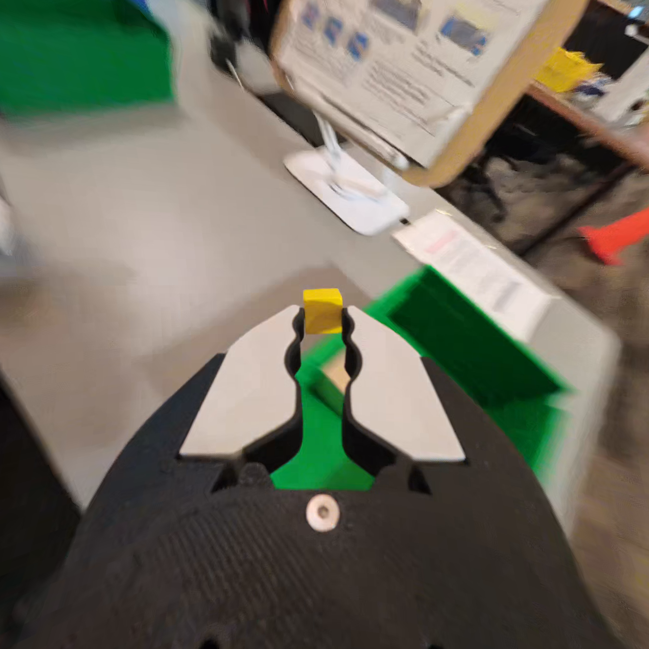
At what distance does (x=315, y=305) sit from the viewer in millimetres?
141

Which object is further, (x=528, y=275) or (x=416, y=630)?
(x=528, y=275)

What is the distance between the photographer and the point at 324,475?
0.280 meters

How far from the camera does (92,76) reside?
432mm

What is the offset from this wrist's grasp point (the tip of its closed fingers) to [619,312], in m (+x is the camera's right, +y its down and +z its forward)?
(2.093, -0.078, 1.787)

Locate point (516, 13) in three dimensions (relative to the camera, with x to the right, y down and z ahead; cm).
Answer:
(19.9, -32.2, 28.2)

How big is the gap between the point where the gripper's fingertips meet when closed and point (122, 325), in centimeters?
26.9

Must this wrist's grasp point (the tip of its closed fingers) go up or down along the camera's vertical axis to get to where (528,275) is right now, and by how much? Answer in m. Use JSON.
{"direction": "up", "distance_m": 0.093}

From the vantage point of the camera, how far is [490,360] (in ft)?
1.098

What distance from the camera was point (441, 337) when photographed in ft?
1.200

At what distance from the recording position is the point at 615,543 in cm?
109.2

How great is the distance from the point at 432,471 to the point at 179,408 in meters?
0.067

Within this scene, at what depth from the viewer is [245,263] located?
38.6 cm

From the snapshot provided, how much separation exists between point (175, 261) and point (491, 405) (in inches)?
18.10

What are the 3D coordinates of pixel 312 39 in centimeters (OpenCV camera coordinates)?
(-1.7, -39.0, 37.2)

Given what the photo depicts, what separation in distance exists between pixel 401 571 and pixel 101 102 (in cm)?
71.1

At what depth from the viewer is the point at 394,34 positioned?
33.0cm

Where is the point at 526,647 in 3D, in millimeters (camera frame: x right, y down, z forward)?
(28, 44, 37)

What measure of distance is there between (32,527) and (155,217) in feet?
1.207

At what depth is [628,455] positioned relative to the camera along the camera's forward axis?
1323mm

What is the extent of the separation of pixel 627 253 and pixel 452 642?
370.7 centimetres

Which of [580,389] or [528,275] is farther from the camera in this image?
[528,275]

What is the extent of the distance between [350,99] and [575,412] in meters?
0.566

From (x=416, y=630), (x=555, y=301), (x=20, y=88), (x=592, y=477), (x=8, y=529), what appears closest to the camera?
(x=416, y=630)

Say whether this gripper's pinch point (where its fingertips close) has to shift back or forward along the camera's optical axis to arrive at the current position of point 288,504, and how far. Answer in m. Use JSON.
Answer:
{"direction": "back", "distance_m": 0.094}

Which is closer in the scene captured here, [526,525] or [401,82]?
[526,525]

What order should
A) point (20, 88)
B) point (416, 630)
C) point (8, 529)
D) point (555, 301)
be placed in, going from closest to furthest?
point (416, 630) → point (8, 529) → point (20, 88) → point (555, 301)
